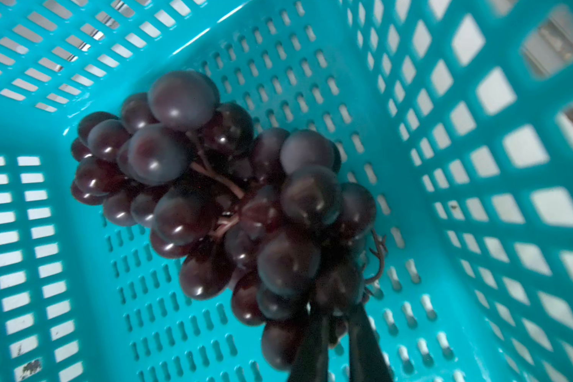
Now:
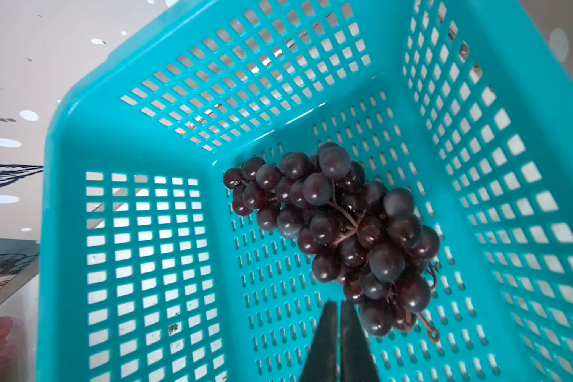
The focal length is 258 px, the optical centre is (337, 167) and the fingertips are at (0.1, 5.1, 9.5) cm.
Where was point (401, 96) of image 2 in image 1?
[323, 3]
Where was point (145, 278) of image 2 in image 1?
out of view
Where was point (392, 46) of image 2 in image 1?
out of view
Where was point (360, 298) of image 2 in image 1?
[257, 317]
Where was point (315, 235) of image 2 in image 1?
[163, 229]
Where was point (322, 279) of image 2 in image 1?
[195, 296]
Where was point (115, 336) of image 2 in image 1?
out of view
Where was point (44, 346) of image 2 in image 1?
out of view
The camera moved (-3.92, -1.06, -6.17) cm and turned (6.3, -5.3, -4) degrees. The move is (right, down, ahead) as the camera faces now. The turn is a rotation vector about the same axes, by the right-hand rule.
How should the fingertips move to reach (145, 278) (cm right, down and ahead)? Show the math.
In image 1: out of view, so can't triangulate
Depth by eye: about 17.6 cm
Right of the camera: about -13.1 cm
Down from the camera: about 7.1 cm
From the fingertips = (right, down, depth) - fingertips = (-13.1, 7.1, 17.6) - (0.1, 5.1, 9.5) = (-13.2, 2.0, 8.1) cm
Would closing now pinch that exact spot? no
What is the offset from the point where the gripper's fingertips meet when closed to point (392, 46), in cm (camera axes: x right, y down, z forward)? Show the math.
In image 1: out of view, so can't triangulate
Depth by eye: about 18.6 cm
Right of the camera: about 4.0 cm
Down from the camera: about -8.2 cm
From the fingertips = (right, down, depth) - fingertips = (4.0, -8.2, 18.6) - (0.1, 5.1, 9.5) = (3.9, -13.3, 9.1) cm
Would closing now pinch that exact spot? no
